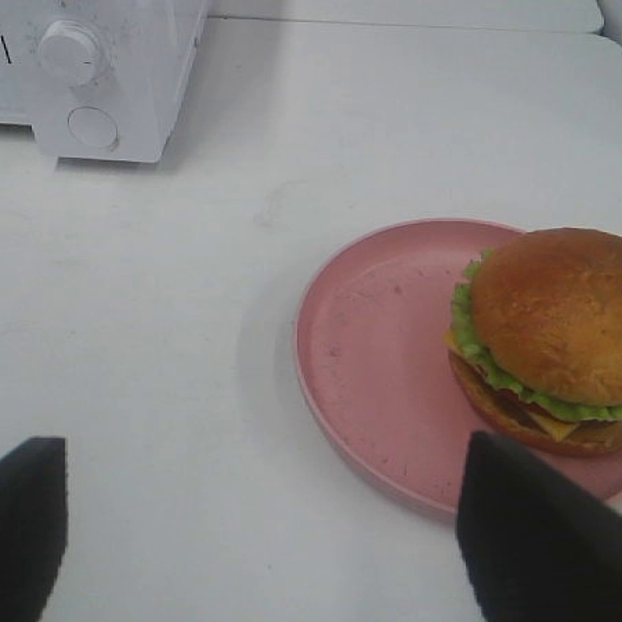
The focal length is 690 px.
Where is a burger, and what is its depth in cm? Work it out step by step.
Location: (570, 337)
Edge pixels: (555, 453), (583, 229)
Apparent span = √((583 - 555)² + (453 - 229)²) = 226 px
Actual span ≈ 11.3 cm
Distance from the camera = focal length · actual span / apparent span = 690 · 11.3 / 226 = 34.5 cm
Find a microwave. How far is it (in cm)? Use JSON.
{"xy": [93, 72], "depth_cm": 44.8}
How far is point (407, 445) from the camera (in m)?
0.37
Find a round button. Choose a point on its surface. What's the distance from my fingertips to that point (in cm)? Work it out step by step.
Where the fingertips would meet: pixel (264, 485), depth ≈ 12.0 cm
Round button: pixel (93, 127), depth ≈ 50.1 cm
Ahead = object depth - fingertip depth = 50.1 - 12.0 = 38.1 cm
Right of the fingertips ≈ -12.3 cm
Down from the fingertips ≈ -16.0 cm
Total distance = √(ahead² + right² + down²) = √(38.1² + (-12.3)² + (-16.0)²) = 43.1 cm
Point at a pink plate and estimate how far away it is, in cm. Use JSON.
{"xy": [384, 397], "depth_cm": 39.2}
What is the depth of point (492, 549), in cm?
10.8
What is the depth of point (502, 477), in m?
0.10
